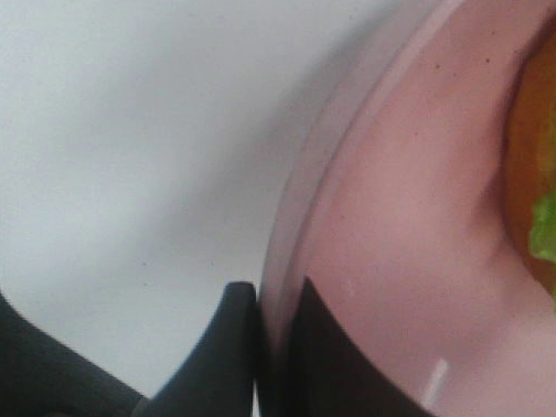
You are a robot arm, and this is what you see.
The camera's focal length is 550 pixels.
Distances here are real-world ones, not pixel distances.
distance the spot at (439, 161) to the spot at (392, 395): 7.5 centimetres.
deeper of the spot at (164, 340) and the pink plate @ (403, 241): The spot at (164, 340).
